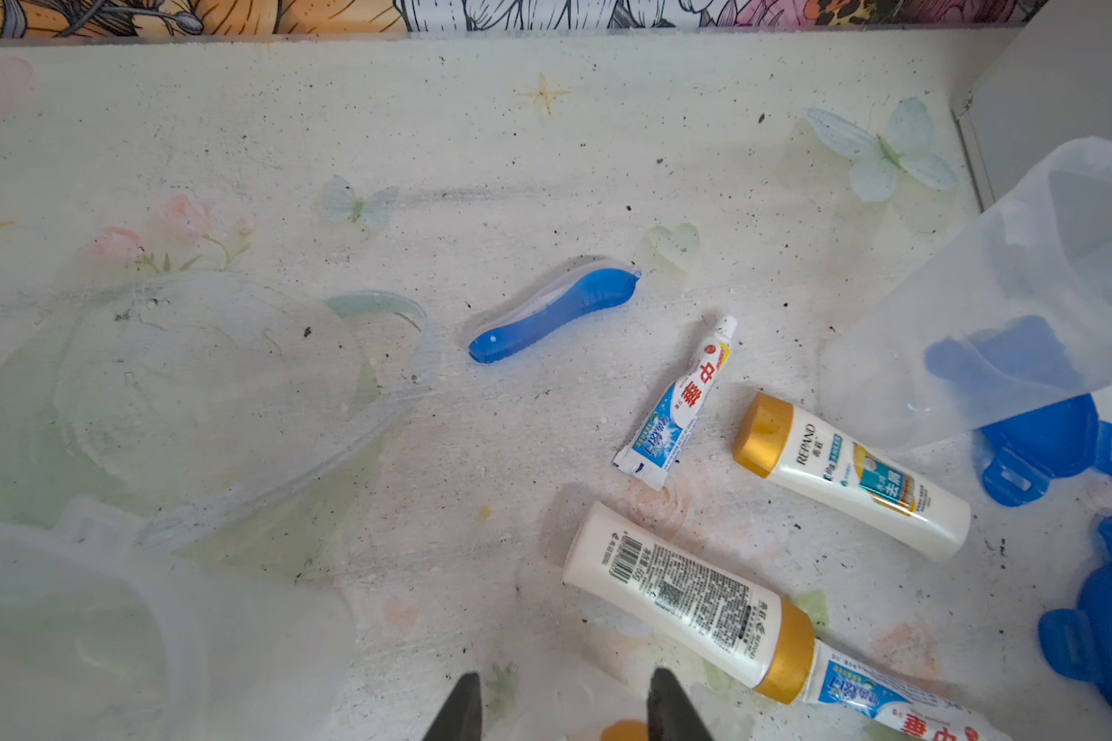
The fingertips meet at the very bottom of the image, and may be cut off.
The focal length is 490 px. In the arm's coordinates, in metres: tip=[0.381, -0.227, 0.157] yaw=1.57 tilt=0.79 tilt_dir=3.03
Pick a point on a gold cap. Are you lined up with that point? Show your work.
Gold cap: at (764, 433)
Going straight down, the gripper lands at: (540, 639)
Gap right in the picture ≈ 0.114 m
Gap up in the picture ≈ 0.092 m
Picture right, in the arm's axes = (cos(yaw), sin(yaw)) = (cos(1.57), sin(1.57)) = (0.001, 1.000)
Picture up, in the arm's axes = (-sin(yaw), cos(yaw)) = (-1.000, 0.001)
Move = gap right × picture right + gap up × picture up = 0.114 × (0.001, 1.000) + 0.092 × (-1.000, 0.001) = (-0.092, 0.114) m
Goal = tip + move = (0.381, -0.227) + (-0.092, 0.114) = (0.289, -0.113) m
Length of the move = √((-0.092)² + 0.114²) = 0.146 m
Lined up (within 0.02 m)? 0.146 ≥ 0.02, so no
